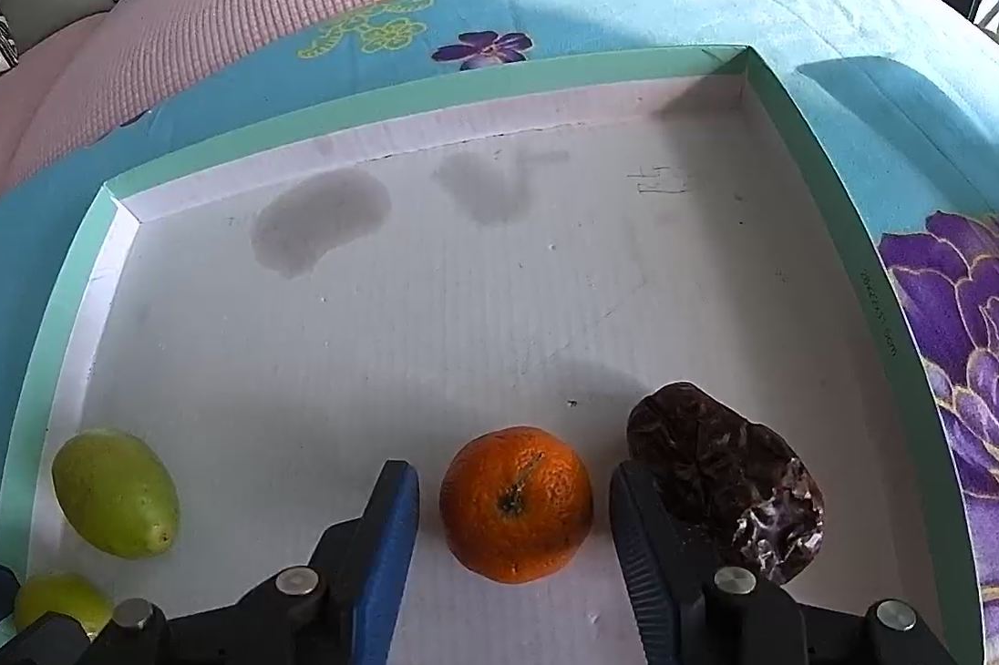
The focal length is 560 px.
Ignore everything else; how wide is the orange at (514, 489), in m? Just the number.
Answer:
0.034
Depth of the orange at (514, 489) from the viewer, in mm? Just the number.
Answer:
116
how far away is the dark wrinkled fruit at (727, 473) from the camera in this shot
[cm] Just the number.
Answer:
11.0
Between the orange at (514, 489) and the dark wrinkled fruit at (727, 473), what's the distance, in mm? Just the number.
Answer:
46
